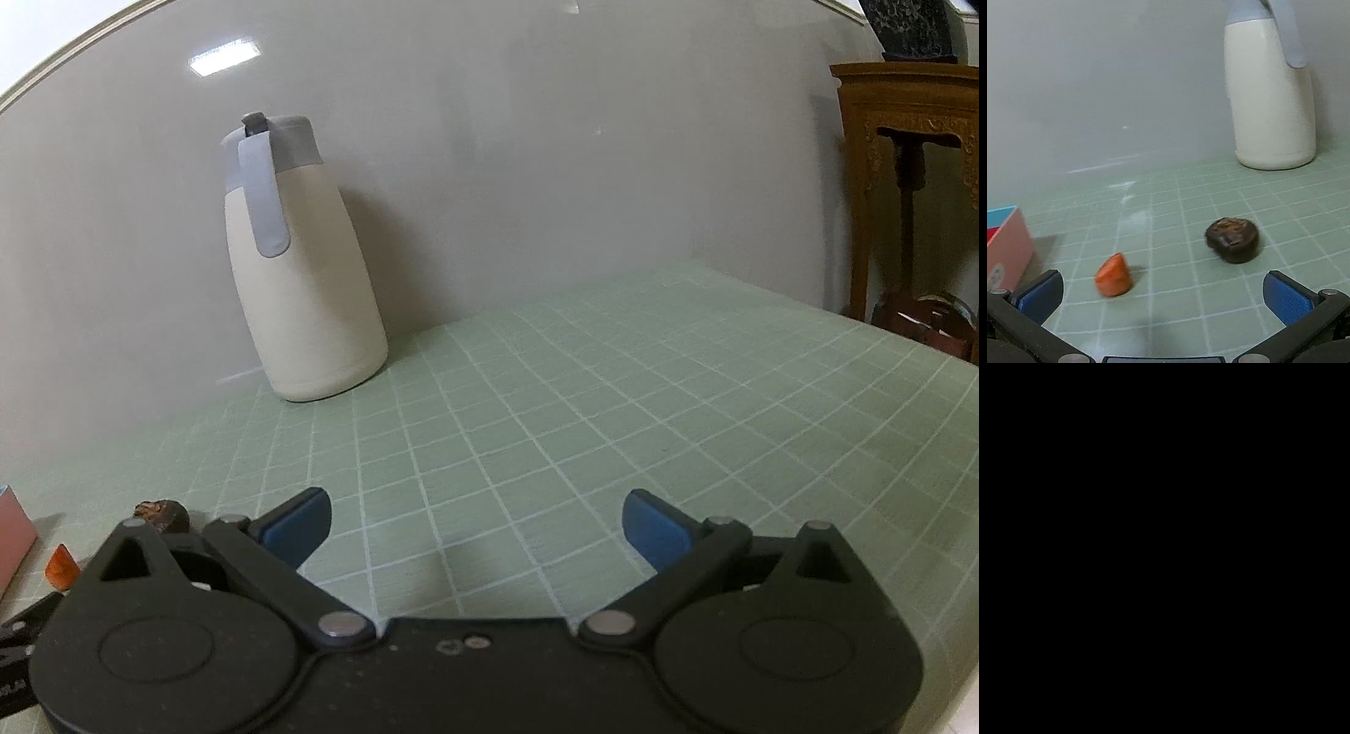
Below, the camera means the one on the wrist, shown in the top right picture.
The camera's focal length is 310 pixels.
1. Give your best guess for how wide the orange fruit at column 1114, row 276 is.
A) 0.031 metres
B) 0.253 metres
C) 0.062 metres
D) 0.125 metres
A
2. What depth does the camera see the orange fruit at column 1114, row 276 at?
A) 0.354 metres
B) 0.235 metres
B
